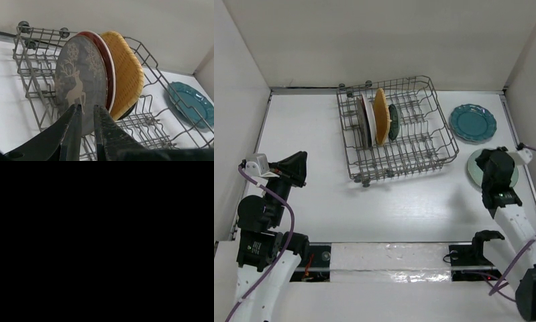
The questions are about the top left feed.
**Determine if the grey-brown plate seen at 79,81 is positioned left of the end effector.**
yep

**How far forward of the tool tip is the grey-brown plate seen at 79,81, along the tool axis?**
0.23 m

